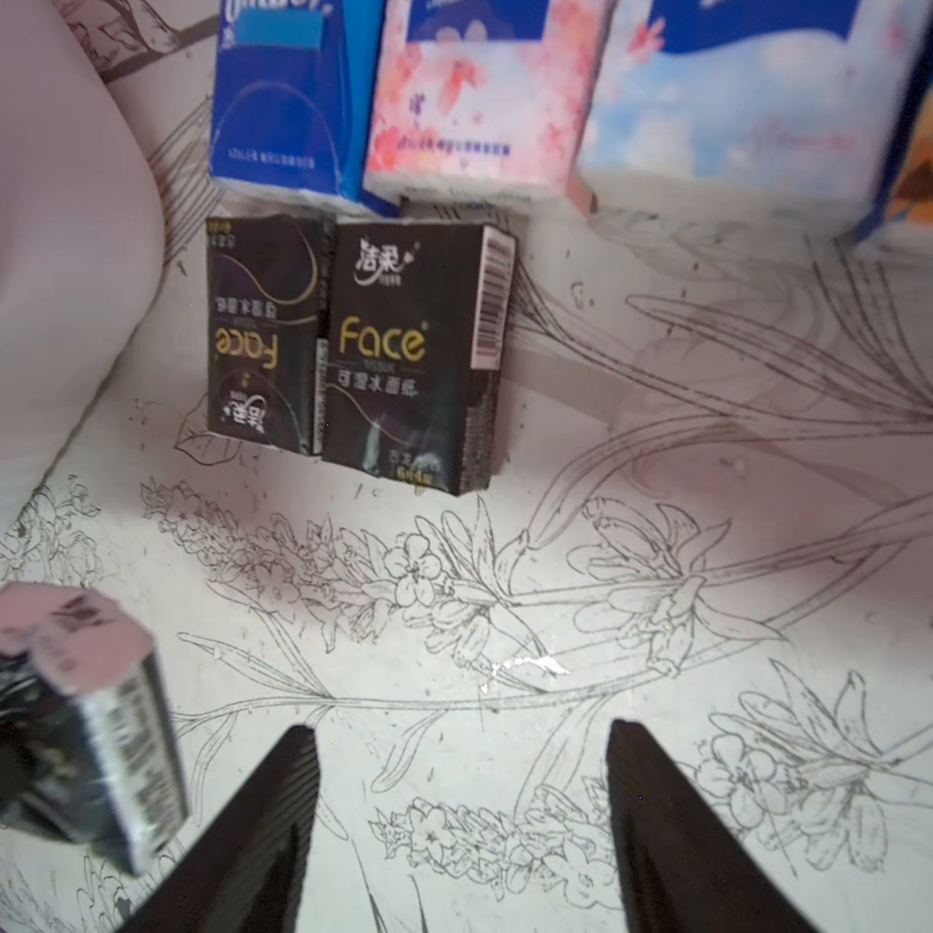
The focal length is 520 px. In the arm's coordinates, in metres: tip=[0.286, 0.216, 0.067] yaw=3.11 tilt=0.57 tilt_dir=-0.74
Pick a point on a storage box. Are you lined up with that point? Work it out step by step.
Storage box: at (53, 242)
Spot straight below the gripper: (559, 629)
Error right in the picture ≈ -0.142 m
Error up in the picture ≈ 0.103 m
Picture right, in the arm's axes = (cos(yaw), sin(yaw)) = (cos(3.11), sin(3.11)) = (-1.000, 0.032)
Picture up, in the arm's axes = (-sin(yaw), cos(yaw)) = (-0.032, -1.000)
Move = error right · picture right + error up · picture up = -0.142 · (-1.000, 0.032) + 0.103 · (-0.032, -1.000) = (0.139, -0.108) m
Goal = tip + move = (0.286, 0.216) + (0.139, -0.108) = (0.425, 0.108) m
Distance to move = √(0.139² + (-0.108)²) = 0.176 m
Lined up (within 0.02 m)? 0.176 ≥ 0.02, so no
